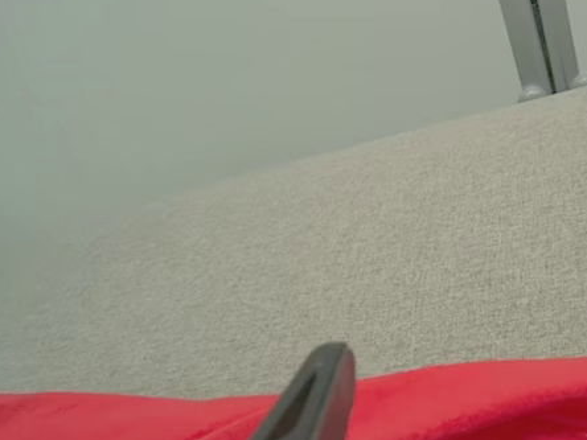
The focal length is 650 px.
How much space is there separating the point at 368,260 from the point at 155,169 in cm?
75.9

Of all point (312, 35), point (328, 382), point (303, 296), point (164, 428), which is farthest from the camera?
point (312, 35)

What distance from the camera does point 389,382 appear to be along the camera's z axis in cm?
24.1

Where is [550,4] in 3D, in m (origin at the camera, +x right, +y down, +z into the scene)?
(0.304, -0.261, 0.768)

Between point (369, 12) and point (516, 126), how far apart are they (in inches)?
18.10

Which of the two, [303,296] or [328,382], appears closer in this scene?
[328,382]

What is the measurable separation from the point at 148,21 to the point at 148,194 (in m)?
0.27

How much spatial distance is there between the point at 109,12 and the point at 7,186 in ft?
1.22

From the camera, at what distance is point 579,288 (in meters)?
0.26

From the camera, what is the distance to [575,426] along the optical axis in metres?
0.19

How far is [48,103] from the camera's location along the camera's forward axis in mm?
1062

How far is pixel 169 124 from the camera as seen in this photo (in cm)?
101.7

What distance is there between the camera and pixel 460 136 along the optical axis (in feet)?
1.47

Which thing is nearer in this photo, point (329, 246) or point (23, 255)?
point (329, 246)

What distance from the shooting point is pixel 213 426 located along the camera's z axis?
26.4cm

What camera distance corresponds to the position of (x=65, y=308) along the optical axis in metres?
0.48

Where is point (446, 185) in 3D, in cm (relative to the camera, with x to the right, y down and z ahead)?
(9.1, -2.2, 39.2)

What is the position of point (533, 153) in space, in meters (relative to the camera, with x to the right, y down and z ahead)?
(0.142, -0.042, 0.379)

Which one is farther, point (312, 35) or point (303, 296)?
point (312, 35)

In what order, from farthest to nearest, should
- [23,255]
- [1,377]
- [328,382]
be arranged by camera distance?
[23,255]
[1,377]
[328,382]

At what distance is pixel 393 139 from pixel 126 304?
0.22 meters

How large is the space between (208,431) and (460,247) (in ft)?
0.49

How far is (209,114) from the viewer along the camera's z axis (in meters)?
0.99
